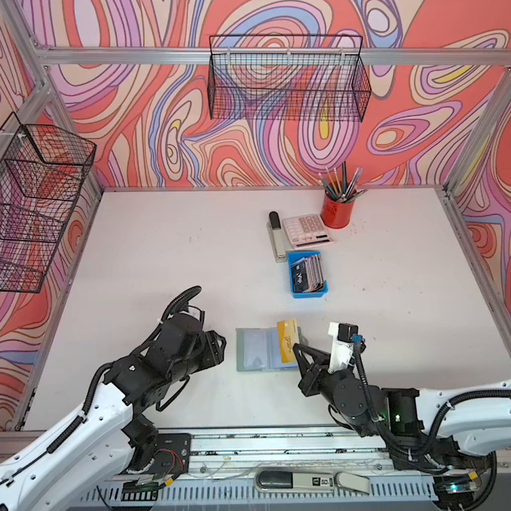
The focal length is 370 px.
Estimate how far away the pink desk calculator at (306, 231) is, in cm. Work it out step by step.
Opposite edges: (287, 234), (326, 228)
True span ~ 12.0 cm
Span in the image = sqrt((326 - 287)**2 + (234 - 228)**2) = 39 px
Depth = focal length * true span / span in the image = 370 * 12.0 / 39 = 113.8 cm
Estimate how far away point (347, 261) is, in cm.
105.9
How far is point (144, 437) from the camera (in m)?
0.64
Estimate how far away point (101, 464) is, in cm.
57.3
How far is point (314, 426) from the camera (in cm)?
79.2
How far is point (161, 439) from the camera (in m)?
0.76
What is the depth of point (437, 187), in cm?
128.5
